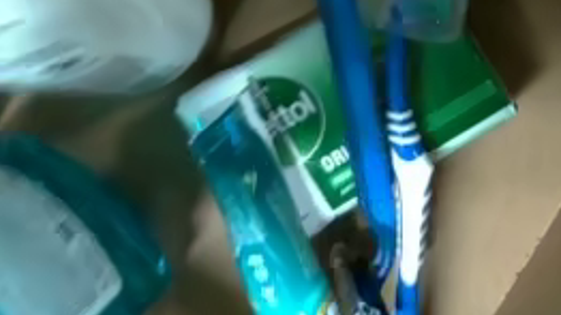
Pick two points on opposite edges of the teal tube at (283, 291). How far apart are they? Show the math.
Actual span ≈ 2.3 cm
Endpoints: (251, 303), (325, 276)
Apparent span = √((325 − 251)² + (303 − 276)²) = 79 px
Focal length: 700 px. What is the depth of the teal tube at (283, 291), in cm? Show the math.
Depth = focal length × actual span ÷ apparent span = 700 × 2.3 ÷ 79 = 20.4 cm
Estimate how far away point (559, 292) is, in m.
0.195
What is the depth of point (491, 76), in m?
0.200
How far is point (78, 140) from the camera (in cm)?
23.9
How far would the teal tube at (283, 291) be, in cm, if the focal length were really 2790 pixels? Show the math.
Depth = focal length × actual span ÷ apparent span = 2790 × 2.3 ÷ 79 = 81.2 cm
